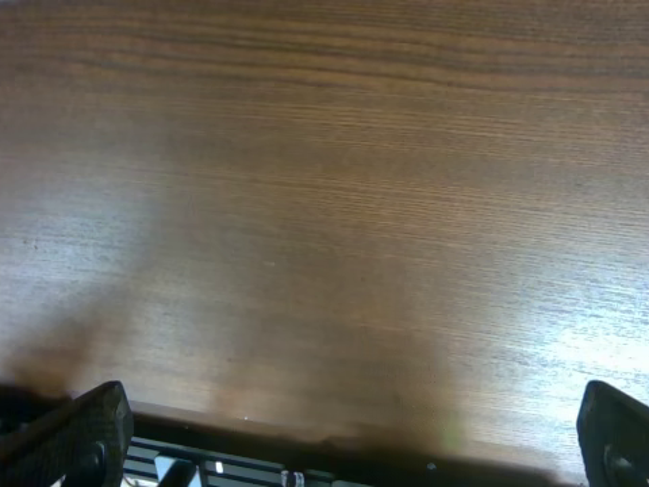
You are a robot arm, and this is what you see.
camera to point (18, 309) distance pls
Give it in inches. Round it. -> The camera is 17 in from point (18, 309).
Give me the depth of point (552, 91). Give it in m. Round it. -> I'd estimate 0.25 m.
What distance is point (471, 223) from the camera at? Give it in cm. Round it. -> About 29 cm from the camera.
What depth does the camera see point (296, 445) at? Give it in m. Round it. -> Looks like 0.41 m.
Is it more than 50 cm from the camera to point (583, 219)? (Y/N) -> N
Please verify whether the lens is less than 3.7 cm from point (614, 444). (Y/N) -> N
